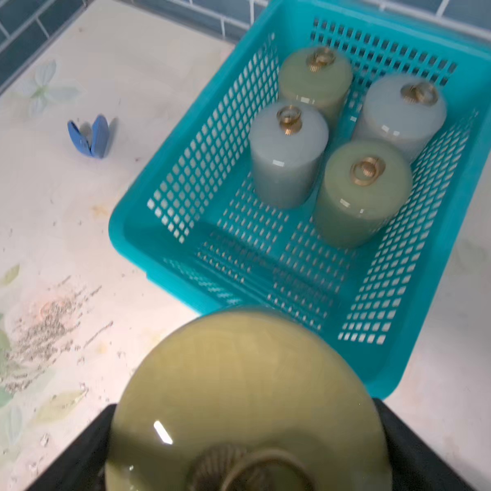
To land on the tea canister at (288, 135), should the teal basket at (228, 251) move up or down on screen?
up

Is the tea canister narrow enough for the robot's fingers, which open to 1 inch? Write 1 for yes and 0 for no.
0

